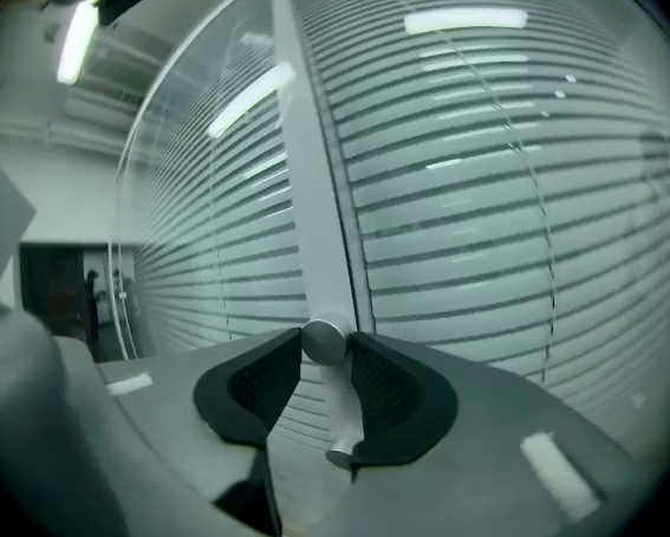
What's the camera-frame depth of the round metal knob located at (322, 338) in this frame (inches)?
~4 in.
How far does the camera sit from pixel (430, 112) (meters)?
~0.10 m.
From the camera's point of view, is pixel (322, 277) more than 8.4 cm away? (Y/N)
Y.
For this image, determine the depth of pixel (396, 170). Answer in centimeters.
~12 cm.
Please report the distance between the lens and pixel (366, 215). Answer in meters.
~0.13 m.
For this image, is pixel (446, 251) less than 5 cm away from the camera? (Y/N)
N.
